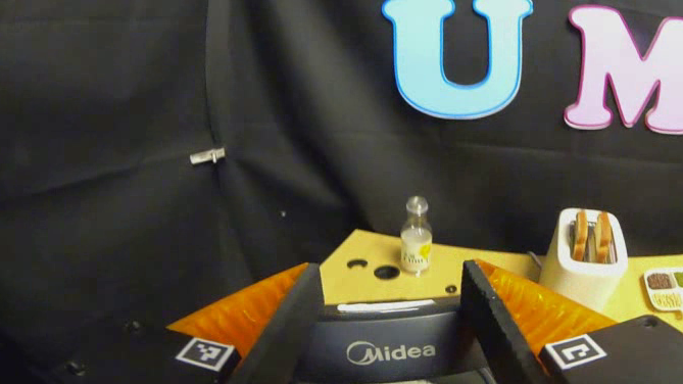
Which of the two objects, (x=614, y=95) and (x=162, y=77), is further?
(x=162, y=77)

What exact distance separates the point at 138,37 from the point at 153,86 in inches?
5.76

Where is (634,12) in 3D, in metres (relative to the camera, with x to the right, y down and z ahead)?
(0.615, -0.395, 0.372)

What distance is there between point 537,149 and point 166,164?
890 millimetres

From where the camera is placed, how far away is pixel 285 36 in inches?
28.36

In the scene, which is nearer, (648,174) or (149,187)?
(648,174)

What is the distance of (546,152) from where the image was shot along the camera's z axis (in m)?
0.596

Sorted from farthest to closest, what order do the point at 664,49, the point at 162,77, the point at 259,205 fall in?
1. the point at 259,205
2. the point at 162,77
3. the point at 664,49

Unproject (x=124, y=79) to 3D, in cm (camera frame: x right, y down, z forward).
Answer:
(-52.7, -25.8, 60.2)

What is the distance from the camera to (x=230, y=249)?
96.1cm

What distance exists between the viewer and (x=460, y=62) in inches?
23.71

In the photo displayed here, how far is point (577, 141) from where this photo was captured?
558 mm

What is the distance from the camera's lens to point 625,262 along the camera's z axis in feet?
1.173

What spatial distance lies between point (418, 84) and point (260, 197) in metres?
0.567

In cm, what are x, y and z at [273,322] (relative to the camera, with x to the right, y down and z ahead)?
(-2.6, 5.5, 11.0)

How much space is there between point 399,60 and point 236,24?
48.7 cm

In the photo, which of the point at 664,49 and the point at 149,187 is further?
the point at 149,187

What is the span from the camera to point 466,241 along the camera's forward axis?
2.463 ft

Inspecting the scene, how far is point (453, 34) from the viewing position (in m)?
0.583

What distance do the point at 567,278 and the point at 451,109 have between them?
454 mm

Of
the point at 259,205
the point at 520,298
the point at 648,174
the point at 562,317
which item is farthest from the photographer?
the point at 259,205

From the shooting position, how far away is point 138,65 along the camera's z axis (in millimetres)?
624

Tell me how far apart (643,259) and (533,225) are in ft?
1.059
